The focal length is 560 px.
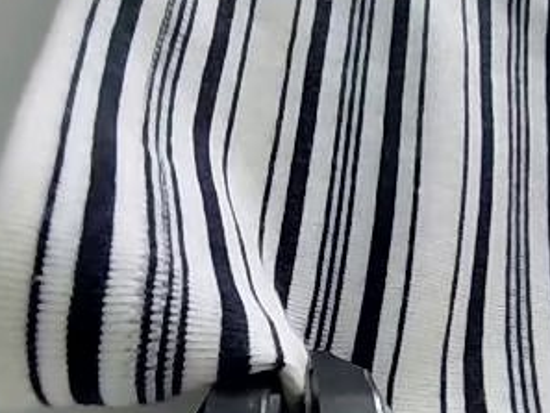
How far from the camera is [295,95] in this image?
12.5cm

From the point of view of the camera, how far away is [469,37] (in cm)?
14.8

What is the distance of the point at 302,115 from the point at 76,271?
2.50 inches

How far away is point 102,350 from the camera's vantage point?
0.242ft

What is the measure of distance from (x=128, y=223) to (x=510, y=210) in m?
0.087

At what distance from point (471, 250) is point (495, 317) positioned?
0.015 m

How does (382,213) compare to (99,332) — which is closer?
(99,332)

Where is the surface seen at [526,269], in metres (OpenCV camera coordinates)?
(0.057, 0.014, 0.124)

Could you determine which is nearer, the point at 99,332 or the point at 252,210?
the point at 99,332

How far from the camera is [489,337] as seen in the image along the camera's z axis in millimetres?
112

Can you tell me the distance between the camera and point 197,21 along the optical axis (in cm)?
12.7

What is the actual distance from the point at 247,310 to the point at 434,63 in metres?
0.087

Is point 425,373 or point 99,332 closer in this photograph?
point 99,332

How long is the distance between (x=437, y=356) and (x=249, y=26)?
8.0 centimetres

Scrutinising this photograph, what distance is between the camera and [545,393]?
0.109 m

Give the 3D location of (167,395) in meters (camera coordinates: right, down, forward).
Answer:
(-0.015, 0.026, 0.075)

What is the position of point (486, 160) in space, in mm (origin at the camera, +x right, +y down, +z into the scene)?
(48, -10, 132)

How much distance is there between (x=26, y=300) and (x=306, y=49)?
0.273 ft

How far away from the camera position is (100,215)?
0.268ft

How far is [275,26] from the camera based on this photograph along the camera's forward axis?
5.23 inches

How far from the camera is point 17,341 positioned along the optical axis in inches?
2.94
